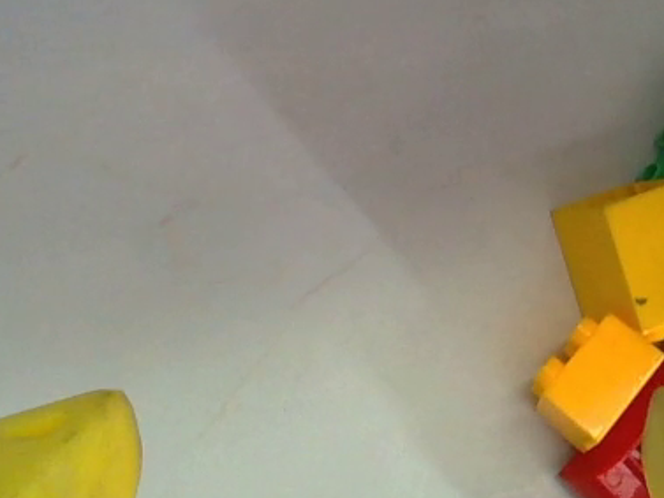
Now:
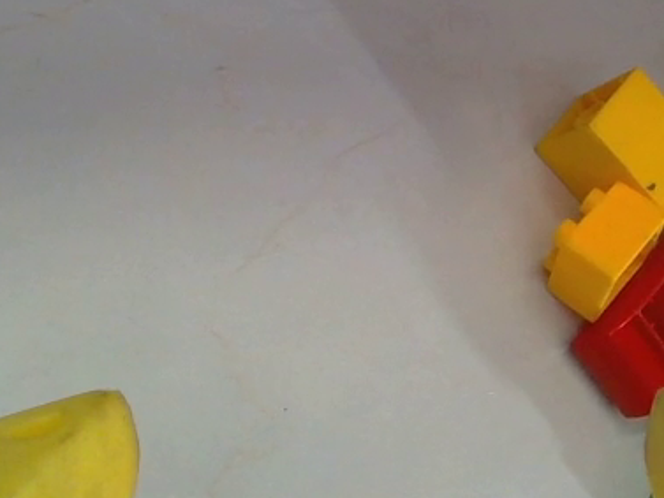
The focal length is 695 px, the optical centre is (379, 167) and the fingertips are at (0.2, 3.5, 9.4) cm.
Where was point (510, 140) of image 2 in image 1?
[497, 251]
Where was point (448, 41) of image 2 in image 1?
[423, 147]
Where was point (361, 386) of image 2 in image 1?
out of view
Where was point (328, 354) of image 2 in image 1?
out of view
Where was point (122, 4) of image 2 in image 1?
[55, 164]
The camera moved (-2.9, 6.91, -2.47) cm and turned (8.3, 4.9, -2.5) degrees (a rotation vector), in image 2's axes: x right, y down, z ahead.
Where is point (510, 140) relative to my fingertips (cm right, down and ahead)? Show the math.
In image 1: (497, 251)
Lens distortion: small
Without the rotation = (497, 251) rotated by (-8.3, -4.9, 2.5) degrees = (433, 358)
Parallax in y = 358 − 140 = 218 px
Pixels from centre = 358 − 167 = 191 px
Depth = (focal length × move down − pixels from centre × move ahead) / parallax = (695 × 6.91 − 191 × (-2.47)) / 218 = (4802.45 − (-471.77)) / 218 = 5274.22 / 218 = 24.2 cm
Right of the camera = (x − centre x) × depth / focal length = (510 − 379) × 24.2 / 695 = 4.6 cm
Down from the camera = (y − centre y) × depth / focal length = (140 − 167) × 24.2 / 695 = -0.9 cm
From the fingertips = (right, down, depth) − fingertips = (4.6, -0.9, 24.2) − (0.2, 3.5, 9.4) = (4.4, -4.4, 14.8) cm
Would closing now pinch that exact spot? no
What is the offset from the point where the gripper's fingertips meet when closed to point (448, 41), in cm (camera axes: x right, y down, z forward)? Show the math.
In image 1: (423, 147)
Lens distortion: small
Without the rotation = (423, 147) rotated by (-8.3, -4.9, 2.5) degrees = (362, 249)
Parallax in y = 249 − 41 = 208 px
Pixels from centre = 249 − 167 = 82 px
Depth = (focal length × move down − pixels from centre × move ahead) / parallax = (695 × 6.91 − 82 × (-2.47)) / 208 = (4802.45 − (-202.54)) / 208 = 5004.99 / 208 = 24.1 cm
Right of the camera = (x − centre x) × depth / focal length = (448 − 379) × 24.1 / 695 = 2.4 cm
Down from the camera = (y − centre y) × depth / focal length = (41 − 167) × 24.1 / 695 = -4.4 cm
From the fingertips = (right, down, depth) − fingertips = (2.4, -4.4, 24.1) − (0.2, 3.5, 9.4) = (2.2, -7.9, 14.7) cm
Would closing now pinch that exact spot? no
